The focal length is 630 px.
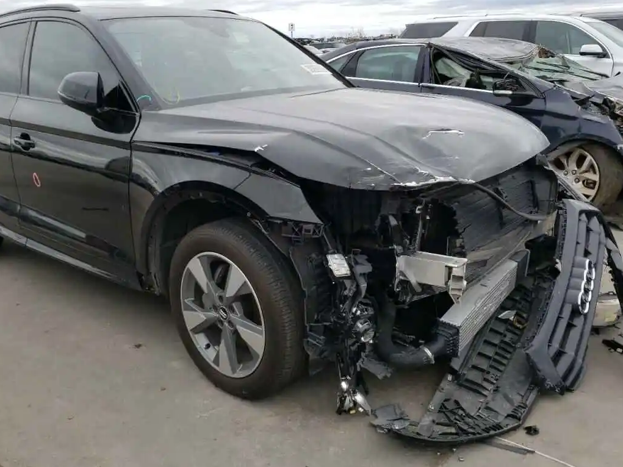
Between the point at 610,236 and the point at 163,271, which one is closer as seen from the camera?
the point at 163,271

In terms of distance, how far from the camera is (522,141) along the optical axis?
3144mm

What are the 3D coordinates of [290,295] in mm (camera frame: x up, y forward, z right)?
(-267, 2666, -92)

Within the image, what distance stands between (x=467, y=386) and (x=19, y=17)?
11.7 feet

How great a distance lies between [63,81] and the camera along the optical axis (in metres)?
3.09

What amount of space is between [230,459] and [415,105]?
1951mm

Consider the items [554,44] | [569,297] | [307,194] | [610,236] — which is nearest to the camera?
[307,194]

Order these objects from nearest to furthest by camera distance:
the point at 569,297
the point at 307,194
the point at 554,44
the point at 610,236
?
1. the point at 307,194
2. the point at 569,297
3. the point at 610,236
4. the point at 554,44

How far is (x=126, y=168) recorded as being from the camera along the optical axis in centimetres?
310

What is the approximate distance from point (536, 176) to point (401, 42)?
134 inches

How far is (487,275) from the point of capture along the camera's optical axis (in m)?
3.06

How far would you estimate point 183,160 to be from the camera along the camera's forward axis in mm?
2852

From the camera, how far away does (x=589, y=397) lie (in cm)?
298

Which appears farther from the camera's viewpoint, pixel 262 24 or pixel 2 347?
pixel 262 24

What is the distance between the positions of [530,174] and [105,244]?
238 cm

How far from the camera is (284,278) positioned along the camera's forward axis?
8.76 ft

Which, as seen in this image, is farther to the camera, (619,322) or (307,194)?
(619,322)

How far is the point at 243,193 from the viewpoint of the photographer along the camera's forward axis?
263cm

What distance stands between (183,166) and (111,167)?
544mm

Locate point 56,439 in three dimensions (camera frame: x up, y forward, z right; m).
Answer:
(-0.92, 2.76, -1.14)

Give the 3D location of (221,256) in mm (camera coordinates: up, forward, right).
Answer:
(-103, 2805, -403)

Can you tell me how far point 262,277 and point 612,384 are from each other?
1810mm

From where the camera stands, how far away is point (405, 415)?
274 cm
